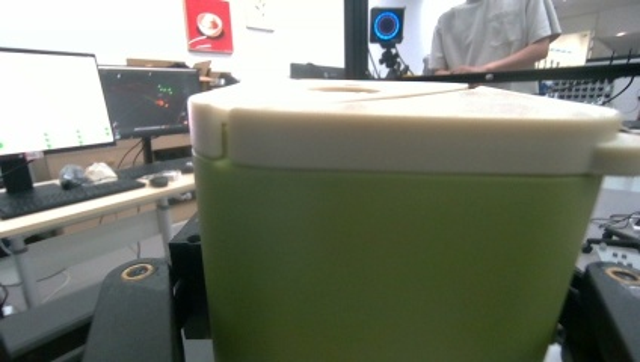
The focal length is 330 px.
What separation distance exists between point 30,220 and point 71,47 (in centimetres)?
195.5

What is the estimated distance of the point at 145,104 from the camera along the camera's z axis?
1489 millimetres

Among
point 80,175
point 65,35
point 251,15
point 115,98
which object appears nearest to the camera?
point 80,175

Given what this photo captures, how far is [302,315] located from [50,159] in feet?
8.171

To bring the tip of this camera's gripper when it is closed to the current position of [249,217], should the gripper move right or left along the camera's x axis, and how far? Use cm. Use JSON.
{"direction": "left", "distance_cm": 2.2}

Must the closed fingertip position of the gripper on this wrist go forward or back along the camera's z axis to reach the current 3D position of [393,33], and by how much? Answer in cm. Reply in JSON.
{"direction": "forward", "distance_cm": 111.7}

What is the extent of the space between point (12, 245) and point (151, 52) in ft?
6.616

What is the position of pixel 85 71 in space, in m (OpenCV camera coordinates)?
(-0.890, -0.417, 1.230)

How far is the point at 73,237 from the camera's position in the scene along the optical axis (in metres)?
1.387

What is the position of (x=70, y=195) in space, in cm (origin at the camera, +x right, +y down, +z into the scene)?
(-86.9, 4.8, 112.8)

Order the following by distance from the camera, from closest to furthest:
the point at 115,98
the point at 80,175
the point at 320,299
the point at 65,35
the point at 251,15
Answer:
the point at 320,299 < the point at 80,175 < the point at 115,98 < the point at 65,35 < the point at 251,15

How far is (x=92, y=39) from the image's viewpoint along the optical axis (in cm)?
240.4

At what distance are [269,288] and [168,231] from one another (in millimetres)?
1777

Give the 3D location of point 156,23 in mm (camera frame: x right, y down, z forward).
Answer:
(-1366, -1319, 2708)

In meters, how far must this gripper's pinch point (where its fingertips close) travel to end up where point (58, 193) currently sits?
1.411

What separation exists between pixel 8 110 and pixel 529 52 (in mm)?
1906

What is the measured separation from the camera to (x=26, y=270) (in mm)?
1254

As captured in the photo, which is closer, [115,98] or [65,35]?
[115,98]

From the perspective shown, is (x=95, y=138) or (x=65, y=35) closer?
(x=95, y=138)

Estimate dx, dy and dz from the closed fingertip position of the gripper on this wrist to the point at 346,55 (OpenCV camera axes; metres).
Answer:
(0.108, -0.576, 1.356)

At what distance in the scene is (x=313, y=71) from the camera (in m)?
2.018

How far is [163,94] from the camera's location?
153.9 centimetres

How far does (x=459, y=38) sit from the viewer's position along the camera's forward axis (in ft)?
4.926

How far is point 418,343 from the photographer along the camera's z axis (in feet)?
0.207

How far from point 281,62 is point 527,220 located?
151.26 inches

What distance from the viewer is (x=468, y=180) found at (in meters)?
0.052

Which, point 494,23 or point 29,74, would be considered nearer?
point 29,74
